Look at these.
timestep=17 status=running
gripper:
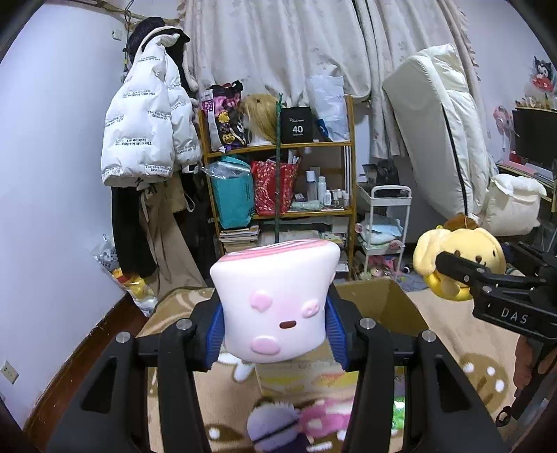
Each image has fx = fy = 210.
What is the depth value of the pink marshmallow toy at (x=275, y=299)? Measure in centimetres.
8.8 cm
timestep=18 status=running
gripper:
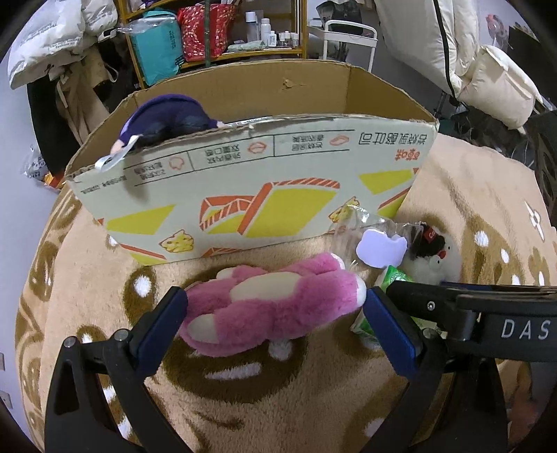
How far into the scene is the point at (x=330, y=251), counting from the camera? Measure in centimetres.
17.5 cm
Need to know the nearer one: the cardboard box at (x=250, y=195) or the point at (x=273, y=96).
the cardboard box at (x=250, y=195)
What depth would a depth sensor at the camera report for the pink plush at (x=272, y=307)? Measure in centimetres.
10.5 cm
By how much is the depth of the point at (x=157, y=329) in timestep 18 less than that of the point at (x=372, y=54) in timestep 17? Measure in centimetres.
71.4 cm
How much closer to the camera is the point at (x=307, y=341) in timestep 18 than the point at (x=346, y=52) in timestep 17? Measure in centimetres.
66.9 cm
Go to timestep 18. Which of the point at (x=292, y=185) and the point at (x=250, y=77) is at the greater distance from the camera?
the point at (x=250, y=77)
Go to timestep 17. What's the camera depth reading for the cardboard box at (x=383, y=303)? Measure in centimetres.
36.1 cm
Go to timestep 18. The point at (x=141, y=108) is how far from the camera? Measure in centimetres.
8.2 cm
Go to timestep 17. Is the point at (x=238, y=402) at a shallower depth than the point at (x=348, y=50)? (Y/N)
Y
